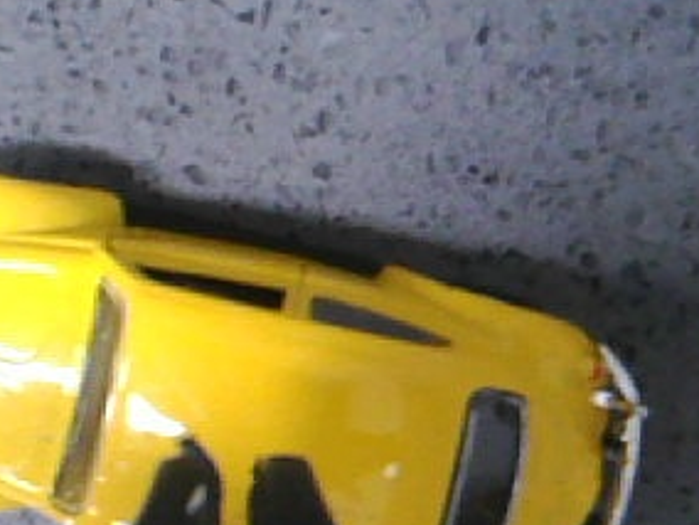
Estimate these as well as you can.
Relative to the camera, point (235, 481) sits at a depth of 5.8 inches.
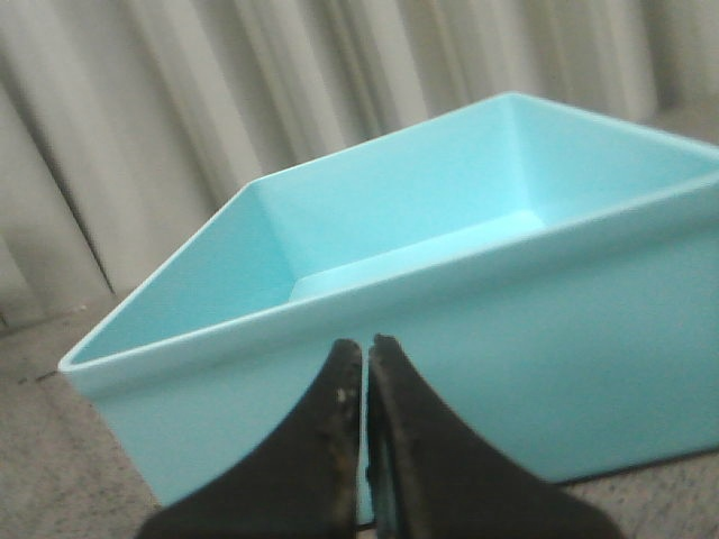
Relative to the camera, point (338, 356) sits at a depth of 4.0 inches.
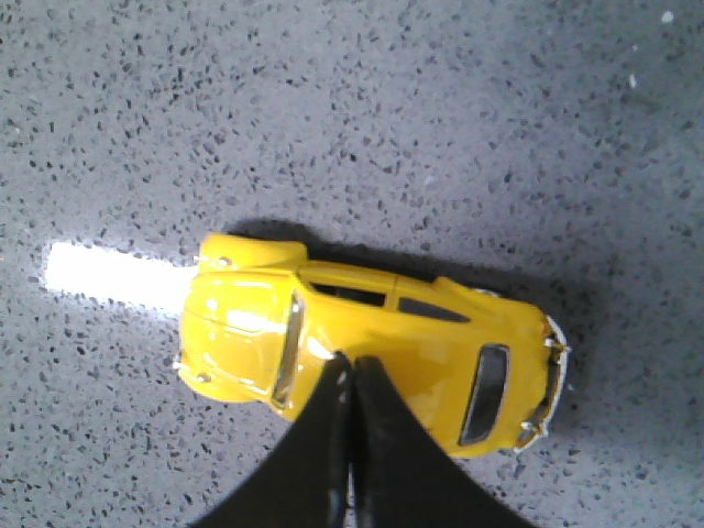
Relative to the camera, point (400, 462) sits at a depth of 3.0 inches.
